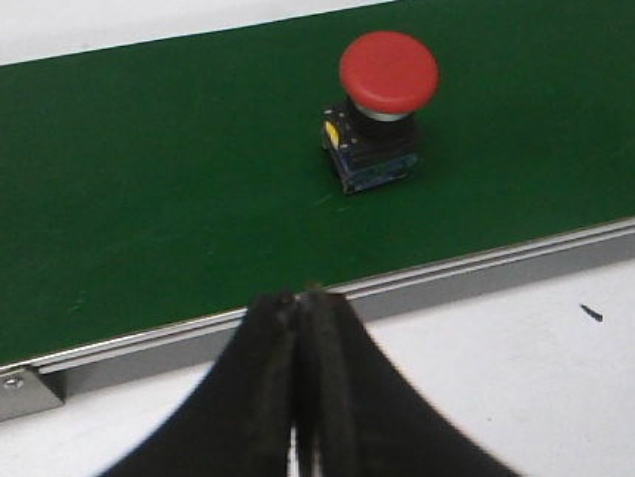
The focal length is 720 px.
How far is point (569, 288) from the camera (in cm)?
39.3
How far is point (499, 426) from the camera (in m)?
0.356
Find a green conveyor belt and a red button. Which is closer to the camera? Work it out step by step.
Green conveyor belt: pixel (21, 211), depth ≈ 31.8 cm
Red button: pixel (389, 68), depth ≈ 27.8 cm
Depths: 27.8 < 31.8
Closer: red button
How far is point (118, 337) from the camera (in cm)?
29.6
